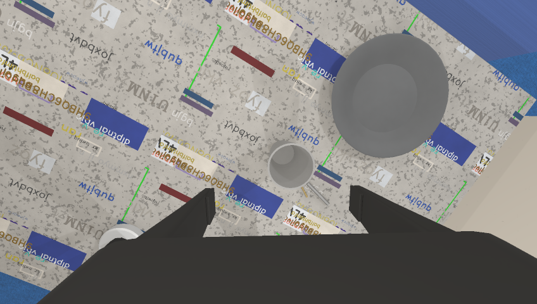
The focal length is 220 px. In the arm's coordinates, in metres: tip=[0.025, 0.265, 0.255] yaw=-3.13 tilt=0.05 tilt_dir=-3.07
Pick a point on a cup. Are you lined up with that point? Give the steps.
Cup: at (290, 164)
Going straight down, the gripper lands at: (262, 135)
Gap right in the picture ≈ 0.054 m
Gap up in the picture ≈ -0.059 m
Picture right, in the arm's axes = (cos(yaw), sin(yaw)) = (cos(-3.13), sin(-3.13)) = (-1.000, -0.012)
Picture up, in the arm's axes = (-sin(yaw), cos(yaw)) = (0.012, -1.000)
Move = gap right × picture right + gap up × picture up = 0.054 × (-1.000, -0.012) + (-0.059) × (0.012, -1.000) = (-0.055, 0.058) m
Goal = tip + move = (0.025, 0.265) + (-0.055, 0.058) = (-0.030, 0.323) m
Distance to move = √((-0.055)² + 0.058²) = 0.080 m
Lined up (within 0.02 m)? 0.080 ≥ 0.02, so no
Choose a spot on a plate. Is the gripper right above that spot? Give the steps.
Plate: at (389, 95)
Going straight down, the gripper lands at: (262, 135)
Gap right in the picture ≈ 0.259 m
Gap up in the picture ≈ 0.075 m
Picture right, in the arm's axes = (cos(yaw), sin(yaw)) = (cos(-3.13), sin(-3.13)) = (-1.000, -0.012)
Picture up, in the arm's axes = (-sin(yaw), cos(yaw)) = (0.012, -1.000)
Move = gap right × picture right + gap up × picture up = 0.259 × (-1.000, -0.012) + 0.075 × (0.012, -1.000) = (-0.258, -0.078) m
Goal = tip + move = (0.025, 0.265) + (-0.258, -0.078) = (-0.233, 0.187) m
Distance to move = √((-0.258)² + (-0.078)²) = 0.270 m
Lined up (within 0.02 m)? 0.270 ≥ 0.02, so no
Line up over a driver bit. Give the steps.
Driver bit: at (318, 194)
Going straight down, the gripper lands at: (262, 135)
Gap right in the picture ≈ 0.117 m
Gap up in the picture ≈ -0.128 m
Picture right, in the arm's axes = (cos(yaw), sin(yaw)) = (cos(-3.13), sin(-3.13)) = (-1.000, -0.012)
Picture up, in the arm's axes = (-sin(yaw), cos(yaw)) = (0.012, -1.000)
Move = gap right × picture right + gap up × picture up = 0.117 × (-1.000, -0.012) + (-0.128) × (0.012, -1.000) = (-0.119, 0.127) m
Goal = tip + move = (0.025, 0.265) + (-0.119, 0.127) = (-0.094, 0.392) m
Distance to move = √((-0.119)² + 0.127²) = 0.174 m
Already lined up (within 0.02 m)? 0.174 ≥ 0.02, so no
